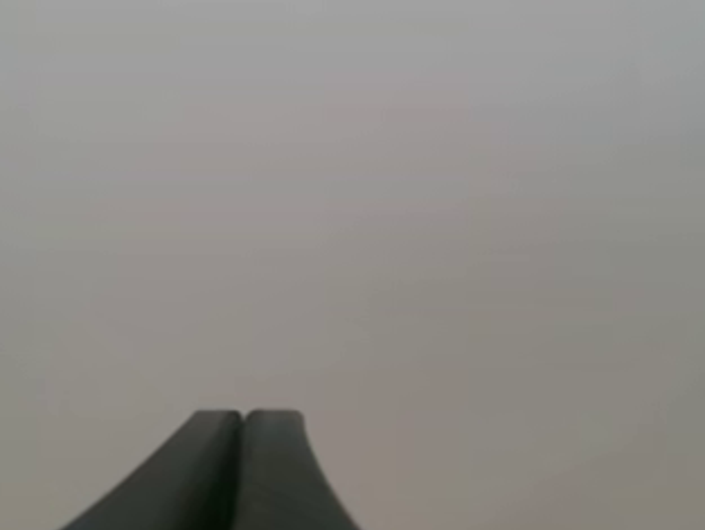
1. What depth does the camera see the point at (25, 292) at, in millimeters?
458
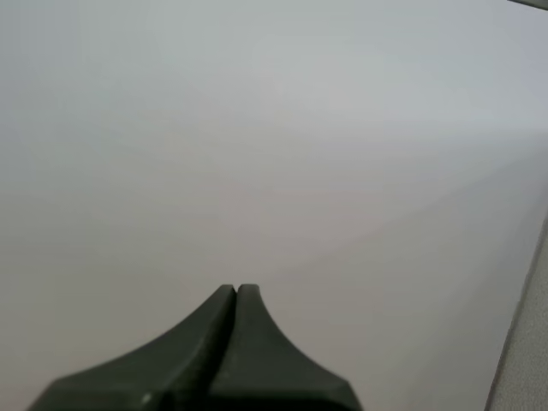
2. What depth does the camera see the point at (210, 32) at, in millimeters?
452
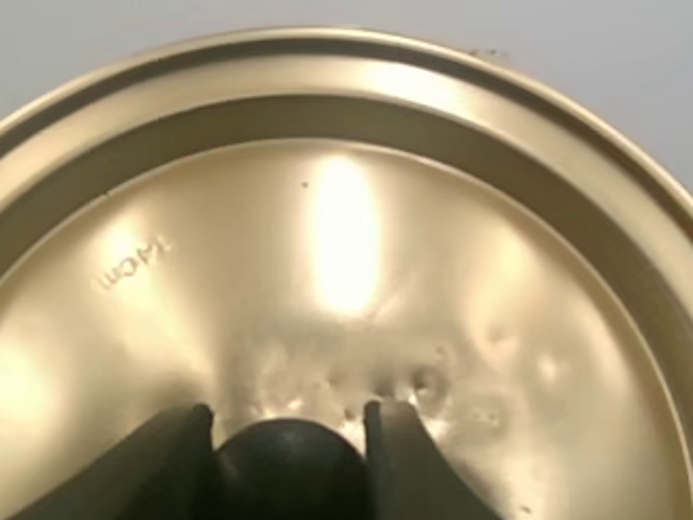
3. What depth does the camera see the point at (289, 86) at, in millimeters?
151
